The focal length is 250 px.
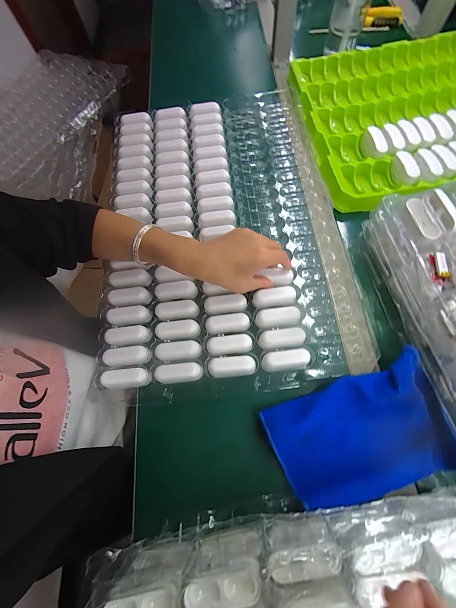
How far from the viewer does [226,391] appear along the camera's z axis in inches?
13.60

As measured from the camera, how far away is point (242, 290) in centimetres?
33.6

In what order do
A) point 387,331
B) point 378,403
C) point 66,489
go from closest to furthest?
point 66,489 → point 378,403 → point 387,331

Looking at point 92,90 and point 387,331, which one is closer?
point 387,331

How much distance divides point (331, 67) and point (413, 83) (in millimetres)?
179

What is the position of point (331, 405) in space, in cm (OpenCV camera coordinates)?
(12.9, 12.7, 31.2)

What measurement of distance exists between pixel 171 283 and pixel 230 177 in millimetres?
227

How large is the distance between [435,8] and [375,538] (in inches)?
38.98

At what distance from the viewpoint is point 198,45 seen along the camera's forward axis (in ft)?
2.966

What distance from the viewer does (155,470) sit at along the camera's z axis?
0.331 m

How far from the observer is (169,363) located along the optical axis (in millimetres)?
344

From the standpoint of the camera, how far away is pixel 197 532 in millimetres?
258

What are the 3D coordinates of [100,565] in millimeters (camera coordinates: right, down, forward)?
(-120, 247, 236)

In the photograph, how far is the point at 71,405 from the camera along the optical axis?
27.8 centimetres

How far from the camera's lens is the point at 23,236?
0.322 metres

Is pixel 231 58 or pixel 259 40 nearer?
pixel 259 40

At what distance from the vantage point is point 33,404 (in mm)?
233

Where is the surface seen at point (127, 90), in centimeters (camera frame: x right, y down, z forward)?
(-53.2, -112.8, 131.7)

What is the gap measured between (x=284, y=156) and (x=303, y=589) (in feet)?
1.995

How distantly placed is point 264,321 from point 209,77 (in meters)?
1.067

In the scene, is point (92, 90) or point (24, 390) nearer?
point (24, 390)

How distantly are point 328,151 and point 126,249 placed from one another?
1.305 ft

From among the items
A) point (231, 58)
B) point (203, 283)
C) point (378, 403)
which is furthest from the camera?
point (231, 58)
